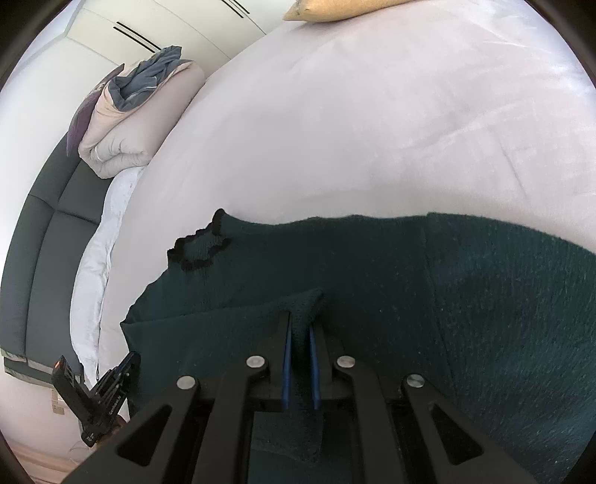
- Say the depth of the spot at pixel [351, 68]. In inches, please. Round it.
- 8 inches
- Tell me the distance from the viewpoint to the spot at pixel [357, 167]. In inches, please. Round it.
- 6 inches
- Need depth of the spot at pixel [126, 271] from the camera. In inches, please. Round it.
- 18 inches
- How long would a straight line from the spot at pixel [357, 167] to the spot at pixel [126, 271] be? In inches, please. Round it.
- 22 inches
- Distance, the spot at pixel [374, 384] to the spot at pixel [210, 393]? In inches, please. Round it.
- 2 inches
